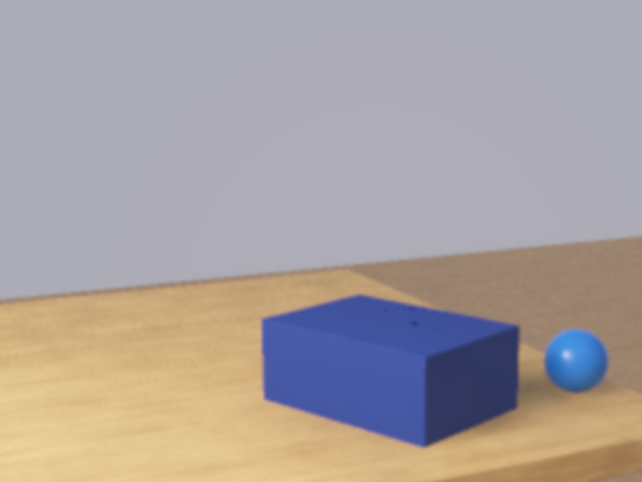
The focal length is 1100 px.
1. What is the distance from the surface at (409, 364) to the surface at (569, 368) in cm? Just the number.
18
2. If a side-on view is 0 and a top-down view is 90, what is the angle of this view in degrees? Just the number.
10
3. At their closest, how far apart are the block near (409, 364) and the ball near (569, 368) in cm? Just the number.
5
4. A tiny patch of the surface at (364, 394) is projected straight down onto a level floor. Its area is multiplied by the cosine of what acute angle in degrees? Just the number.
90
